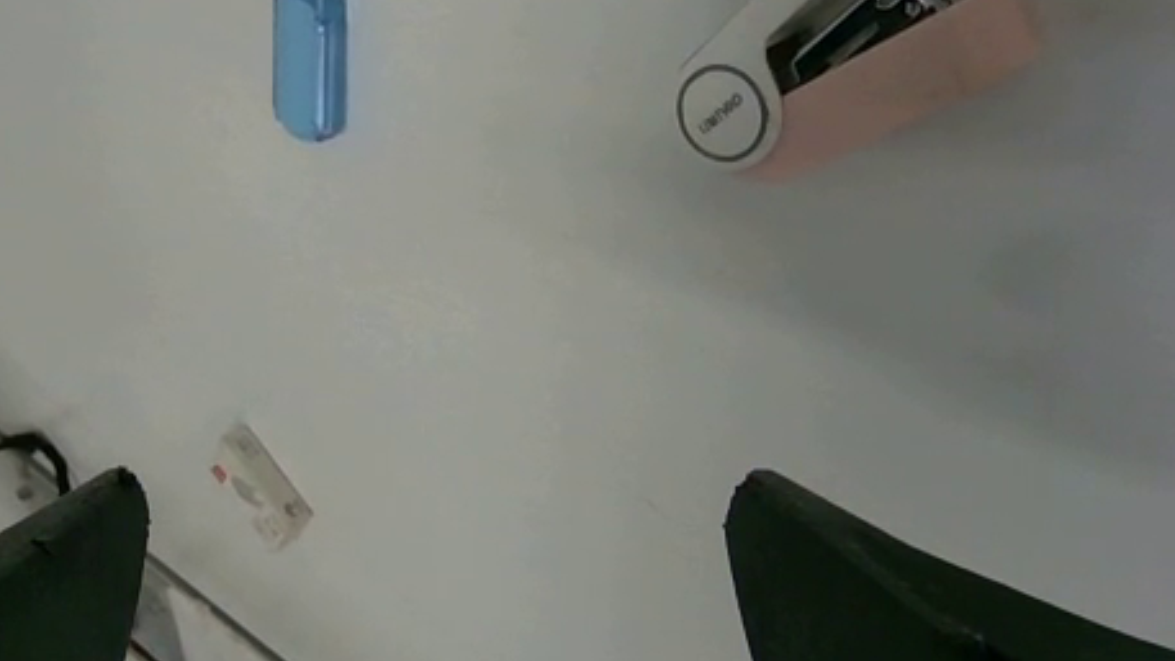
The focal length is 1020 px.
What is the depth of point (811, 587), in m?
0.116
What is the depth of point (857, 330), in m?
0.239
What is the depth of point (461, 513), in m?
0.386
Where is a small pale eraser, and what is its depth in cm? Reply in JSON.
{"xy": [245, 466], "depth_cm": 47.1}
